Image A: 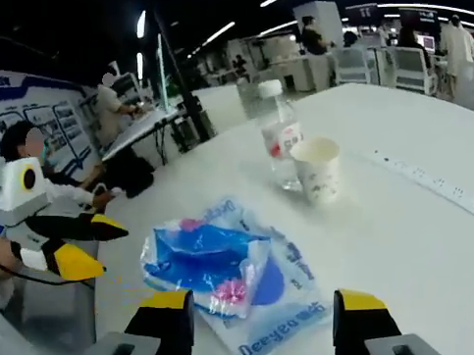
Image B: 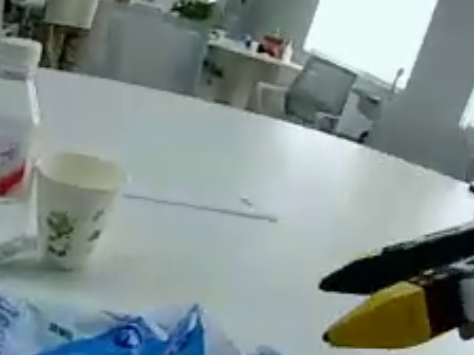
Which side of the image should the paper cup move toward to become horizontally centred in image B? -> right
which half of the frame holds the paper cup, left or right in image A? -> right
